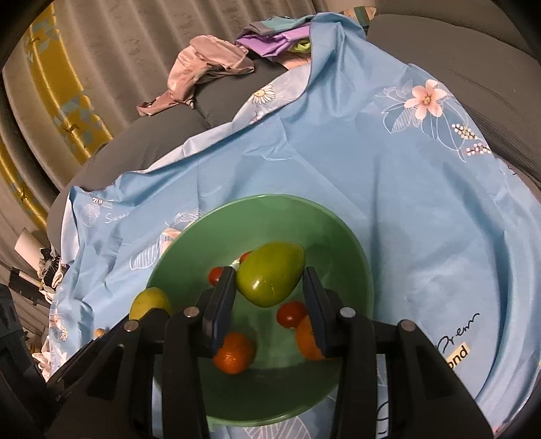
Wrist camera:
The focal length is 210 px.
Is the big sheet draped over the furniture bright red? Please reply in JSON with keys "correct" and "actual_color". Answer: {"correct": false, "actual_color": "light blue"}
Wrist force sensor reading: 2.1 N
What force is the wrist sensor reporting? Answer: 2.1 N
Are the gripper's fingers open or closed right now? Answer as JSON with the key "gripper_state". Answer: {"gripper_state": "open"}
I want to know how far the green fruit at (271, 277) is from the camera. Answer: approx. 103 millimeters
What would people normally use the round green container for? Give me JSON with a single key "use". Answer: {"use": "holding food or other small items"}
